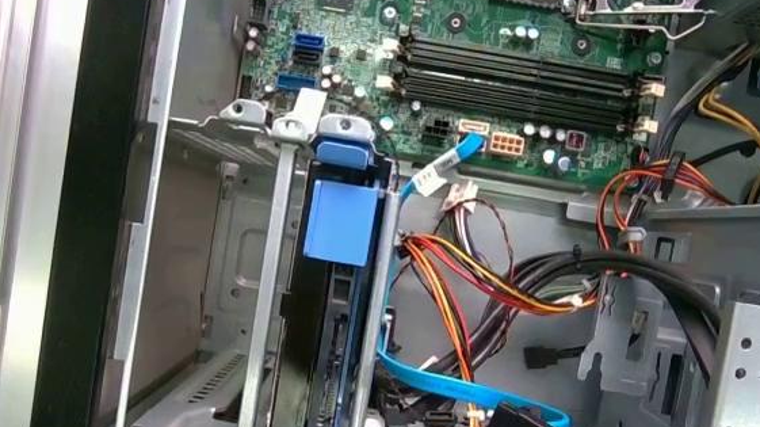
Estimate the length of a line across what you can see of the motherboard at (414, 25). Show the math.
Actual size ≈ 24.4 cm
Edge pixels: (253, 8), (665, 53)
Apparent size = √((665 − 253)² + (53 − 8)²) = 414 px
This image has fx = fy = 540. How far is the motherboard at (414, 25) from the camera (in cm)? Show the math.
Depth = focal length × actual size / apparent size = 540 × 24.4 / 414 = 31.8 cm
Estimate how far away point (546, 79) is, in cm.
31.0
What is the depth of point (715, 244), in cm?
24.2
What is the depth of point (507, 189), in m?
0.329
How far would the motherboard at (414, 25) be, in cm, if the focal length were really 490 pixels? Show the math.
Depth = focal length × actual size / apparent size = 490 × 24.4 / 414 = 28.9 cm
